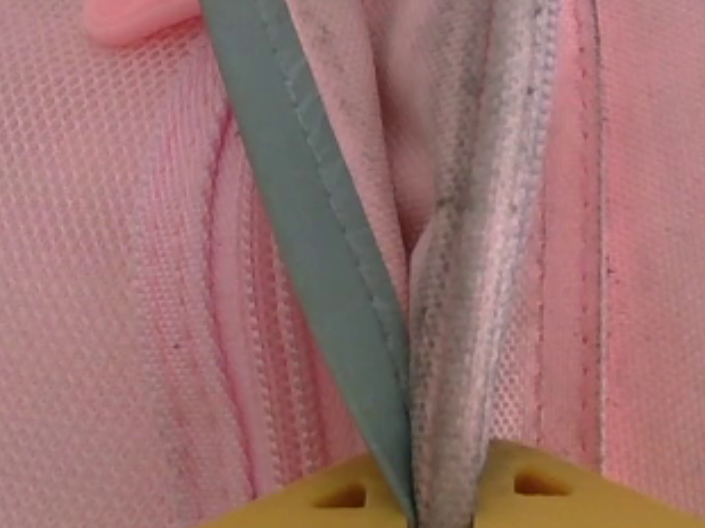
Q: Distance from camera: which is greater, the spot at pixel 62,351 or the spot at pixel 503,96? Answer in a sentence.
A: Depth comparison of the spot at pixel 62,351 and the spot at pixel 503,96: the farther is the spot at pixel 62,351.
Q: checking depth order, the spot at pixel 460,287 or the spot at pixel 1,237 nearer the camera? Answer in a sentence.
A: Of the two, the spot at pixel 460,287 and the spot at pixel 1,237, the one nearest the camera is the spot at pixel 460,287.
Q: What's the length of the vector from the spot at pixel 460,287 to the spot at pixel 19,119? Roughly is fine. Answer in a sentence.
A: The segment joining the spot at pixel 460,287 and the spot at pixel 19,119 has a length of 0.09 meters.
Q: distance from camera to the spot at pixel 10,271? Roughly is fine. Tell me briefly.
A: The depth of the spot at pixel 10,271 is 0.15 meters.
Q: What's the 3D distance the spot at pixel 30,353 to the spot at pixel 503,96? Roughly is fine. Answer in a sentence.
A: Measured point to point, the spot at pixel 30,353 and the spot at pixel 503,96 are 0.09 meters apart.
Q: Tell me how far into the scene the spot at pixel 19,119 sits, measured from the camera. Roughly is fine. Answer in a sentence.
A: In this image, the depth of the spot at pixel 19,119 is roughly 0.15 meters.
